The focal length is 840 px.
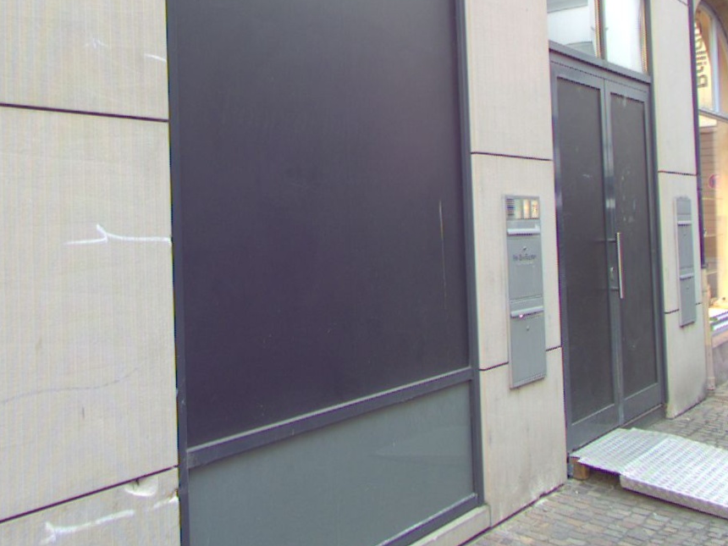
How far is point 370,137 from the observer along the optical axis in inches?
137

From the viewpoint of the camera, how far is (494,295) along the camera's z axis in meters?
4.31

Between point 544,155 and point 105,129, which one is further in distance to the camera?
point 544,155

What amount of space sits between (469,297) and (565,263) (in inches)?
44.1

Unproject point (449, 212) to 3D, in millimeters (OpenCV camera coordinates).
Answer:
(380, -282, 4067)

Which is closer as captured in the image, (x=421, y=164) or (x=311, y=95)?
(x=311, y=95)

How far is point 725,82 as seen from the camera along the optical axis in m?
10.8

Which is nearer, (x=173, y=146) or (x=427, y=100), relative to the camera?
(x=173, y=146)

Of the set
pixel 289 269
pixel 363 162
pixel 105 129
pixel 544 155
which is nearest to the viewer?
pixel 105 129

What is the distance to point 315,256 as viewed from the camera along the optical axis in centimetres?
316

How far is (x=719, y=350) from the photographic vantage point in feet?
27.3

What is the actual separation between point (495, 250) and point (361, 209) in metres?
1.11

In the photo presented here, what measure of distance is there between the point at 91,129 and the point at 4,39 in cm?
34

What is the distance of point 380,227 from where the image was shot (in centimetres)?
349

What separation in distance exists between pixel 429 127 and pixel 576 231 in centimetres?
175

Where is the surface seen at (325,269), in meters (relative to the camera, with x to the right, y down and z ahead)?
(-0.15, -0.01, 3.22)

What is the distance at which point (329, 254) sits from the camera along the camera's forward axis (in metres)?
3.24

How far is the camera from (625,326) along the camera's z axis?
5918 millimetres

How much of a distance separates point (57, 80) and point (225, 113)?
72cm

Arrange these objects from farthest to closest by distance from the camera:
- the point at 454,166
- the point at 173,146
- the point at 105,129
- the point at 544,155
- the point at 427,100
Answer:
the point at 544,155 > the point at 454,166 > the point at 427,100 > the point at 173,146 > the point at 105,129

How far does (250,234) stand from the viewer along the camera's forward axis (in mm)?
2828

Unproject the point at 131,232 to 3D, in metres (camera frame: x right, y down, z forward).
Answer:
(-0.67, -0.11, 2.36)

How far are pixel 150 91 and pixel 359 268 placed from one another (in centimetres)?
124
